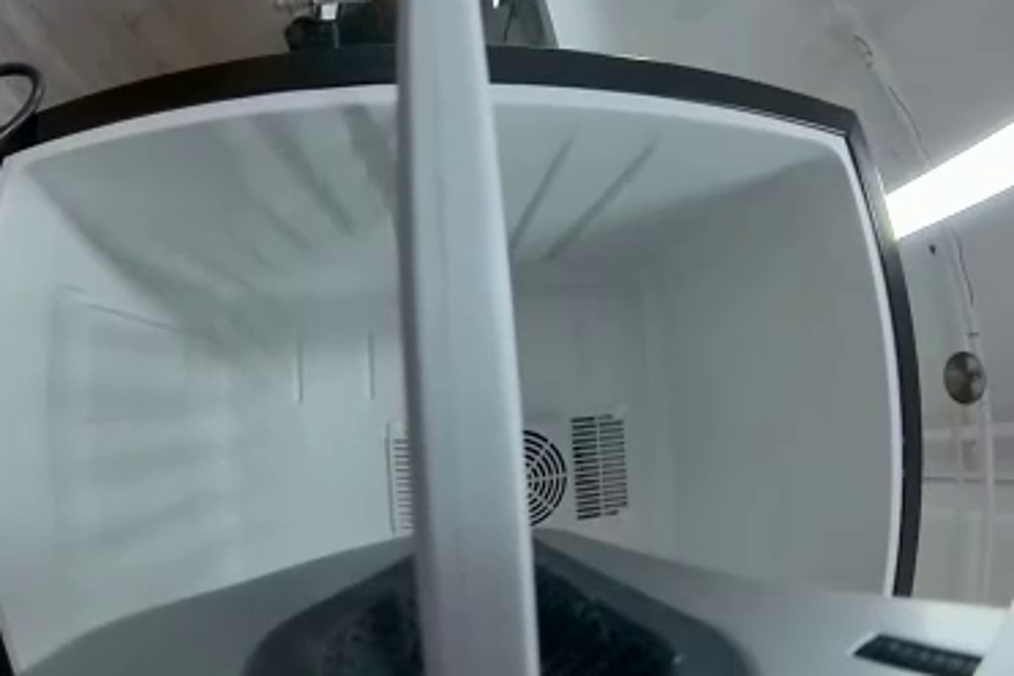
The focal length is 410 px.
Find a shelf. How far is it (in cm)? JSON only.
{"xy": [432, 186], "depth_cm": 7.2}
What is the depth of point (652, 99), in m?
0.14
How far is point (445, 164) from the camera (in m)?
0.07
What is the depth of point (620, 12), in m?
3.08
